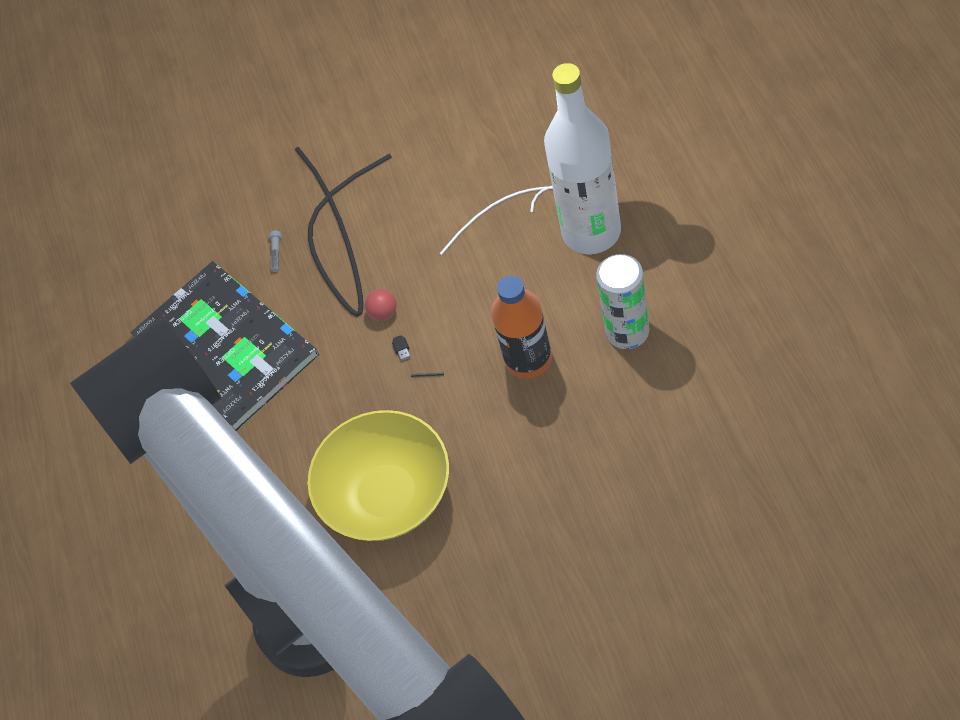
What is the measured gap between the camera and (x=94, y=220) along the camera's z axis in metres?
2.117

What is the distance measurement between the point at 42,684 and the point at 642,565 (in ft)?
2.284

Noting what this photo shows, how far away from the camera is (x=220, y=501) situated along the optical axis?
4.405ft

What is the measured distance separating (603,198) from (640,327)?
0.534 ft

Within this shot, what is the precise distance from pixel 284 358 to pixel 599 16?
664mm

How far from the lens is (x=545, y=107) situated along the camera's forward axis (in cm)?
209.6

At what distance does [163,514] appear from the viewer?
73.68 inches

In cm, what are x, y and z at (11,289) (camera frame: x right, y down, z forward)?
(-62.3, -9.4, 207.9)

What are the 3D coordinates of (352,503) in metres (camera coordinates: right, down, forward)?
(-0.150, 0.168, 1.834)

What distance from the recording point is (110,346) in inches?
79.04

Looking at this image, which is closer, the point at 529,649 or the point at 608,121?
the point at 529,649

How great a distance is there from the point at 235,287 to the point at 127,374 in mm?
621

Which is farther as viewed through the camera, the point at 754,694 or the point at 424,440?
the point at 424,440

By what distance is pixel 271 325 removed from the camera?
6.451 ft

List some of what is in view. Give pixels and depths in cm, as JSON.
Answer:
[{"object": "bolt", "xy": [275, 250], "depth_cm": 202.9}, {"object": "book", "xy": [234, 341], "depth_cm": 196.3}]

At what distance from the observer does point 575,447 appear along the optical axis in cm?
183.2

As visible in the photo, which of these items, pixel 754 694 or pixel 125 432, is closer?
pixel 125 432

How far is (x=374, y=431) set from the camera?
1.854 meters
